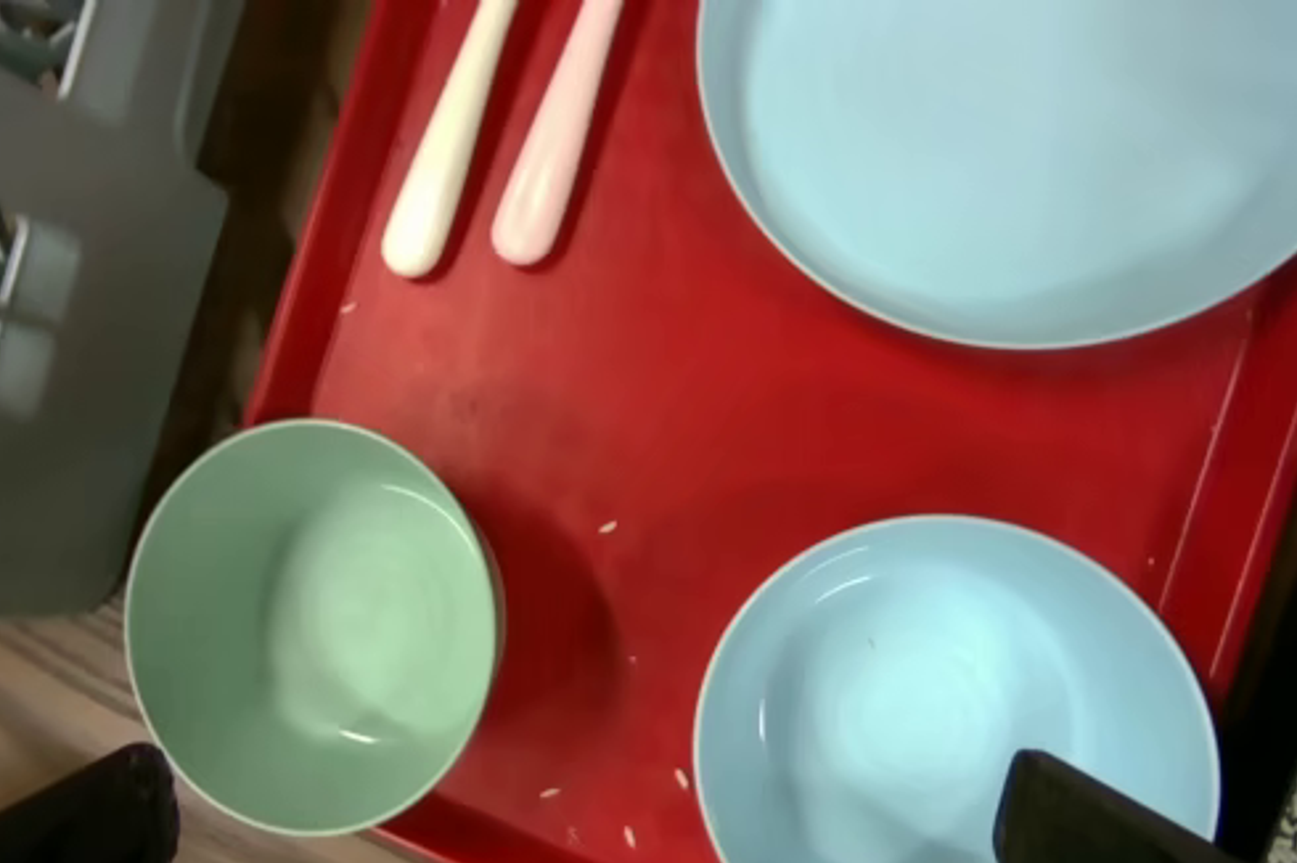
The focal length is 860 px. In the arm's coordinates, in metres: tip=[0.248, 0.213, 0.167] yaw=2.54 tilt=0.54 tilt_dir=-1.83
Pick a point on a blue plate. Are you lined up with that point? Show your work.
Blue plate: pixel (1030, 170)
Going straight down, the gripper lands at: (698, 627)
Error right in the picture ≈ 0.098 m
Error up in the picture ≈ 0.135 m
Picture right, in the arm's axes = (cos(yaw), sin(yaw)) = (cos(2.54), sin(2.54)) = (-0.824, 0.566)
Picture up, in the arm's axes = (-sin(yaw), cos(yaw)) = (-0.566, -0.824)
Move = error right × picture right + error up × picture up = 0.098 × (-0.824, 0.566) + 0.135 × (-0.566, -0.824) = (-0.157, -0.056) m
Goal = tip + move = (0.248, 0.213) + (-0.157, -0.056) = (0.091, 0.157) m
Length of the move = √((-0.157)² + (-0.056)²) = 0.167 m
Lined up (within 0.02 m)? 0.167 ≥ 0.02, so no
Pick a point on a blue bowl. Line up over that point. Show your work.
Blue bowl: pixel (943, 644)
Going straight down, the gripper lands at: (698, 627)
Error right in the picture ≈ 0.071 m
Error up in the picture ≈ -0.002 m
Picture right, in the arm's axes = (cos(yaw), sin(yaw)) = (cos(2.54), sin(2.54)) = (-0.824, 0.566)
Picture up, in the arm's axes = (-sin(yaw), cos(yaw)) = (-0.566, -0.824)
Move = error right × picture right + error up × picture up = 0.071 × (-0.824, 0.566) + (-0.002) × (-0.566, -0.824) = (-0.057, 0.042) m
Goal = tip + move = (0.248, 0.213) + (-0.057, 0.042) = (0.191, 0.255) m
Length of the move = √((-0.057)² + 0.042²) = 0.071 m
Already lined up (within 0.02 m)? 0.071 ≥ 0.02, so no
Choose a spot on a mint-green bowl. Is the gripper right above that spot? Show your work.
Mint-green bowl: pixel (313, 583)
Going straight down, the gripper lands at: (698, 627)
Error right in the picture ≈ -0.130 m
Error up in the picture ≈ 0.010 m
Picture right, in the arm's axes = (cos(yaw), sin(yaw)) = (cos(2.54), sin(2.54)) = (-0.824, 0.566)
Picture up, in the arm's axes = (-sin(yaw), cos(yaw)) = (-0.566, -0.824)
Move = error right × picture right + error up × picture up = -0.130 × (-0.824, 0.566) + 0.010 × (-0.566, -0.824) = (0.101, -0.082) m
Goal = tip + move = (0.248, 0.213) + (0.101, -0.082) = (0.349, 0.131) m
Length of the move = √(0.101² + (-0.082)²) = 0.130 m
Lined up (within 0.02 m)? 0.130 ≥ 0.02, so no
